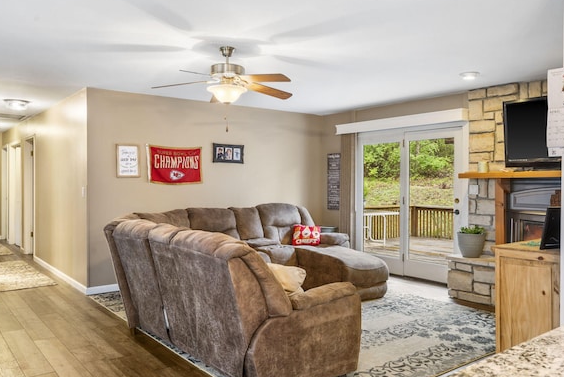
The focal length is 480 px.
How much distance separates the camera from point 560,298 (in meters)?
2.43

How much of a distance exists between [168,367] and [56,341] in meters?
1.16

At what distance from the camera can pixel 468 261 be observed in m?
4.89

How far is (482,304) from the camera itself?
15.5 feet

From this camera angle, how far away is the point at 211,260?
8.54 ft

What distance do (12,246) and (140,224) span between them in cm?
662

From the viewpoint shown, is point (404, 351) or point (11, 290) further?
point (11, 290)

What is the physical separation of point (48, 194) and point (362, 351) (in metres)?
5.15

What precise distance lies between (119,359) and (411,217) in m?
4.04

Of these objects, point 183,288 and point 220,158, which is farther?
point 220,158

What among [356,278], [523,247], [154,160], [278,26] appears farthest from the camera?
[154,160]

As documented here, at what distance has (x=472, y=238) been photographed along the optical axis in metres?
4.97

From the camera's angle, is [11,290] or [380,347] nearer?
[380,347]

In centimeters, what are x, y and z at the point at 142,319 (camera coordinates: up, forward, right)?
(-104, 381, -110)

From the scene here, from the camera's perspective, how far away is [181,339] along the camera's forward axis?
3.28 metres

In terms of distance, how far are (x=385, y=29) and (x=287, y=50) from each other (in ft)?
2.86

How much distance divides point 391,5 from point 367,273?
9.37 feet

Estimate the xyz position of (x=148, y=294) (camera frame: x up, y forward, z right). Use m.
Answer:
(-0.78, 3.55, -0.98)

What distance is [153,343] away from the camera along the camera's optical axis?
12.0ft

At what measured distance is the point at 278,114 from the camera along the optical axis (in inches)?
273

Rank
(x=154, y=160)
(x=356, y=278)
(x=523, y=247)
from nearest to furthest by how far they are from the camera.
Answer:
(x=523, y=247)
(x=356, y=278)
(x=154, y=160)

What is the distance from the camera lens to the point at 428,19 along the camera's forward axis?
312cm

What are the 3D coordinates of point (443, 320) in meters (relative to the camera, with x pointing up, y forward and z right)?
(-1.19, 4.28, 1.45)
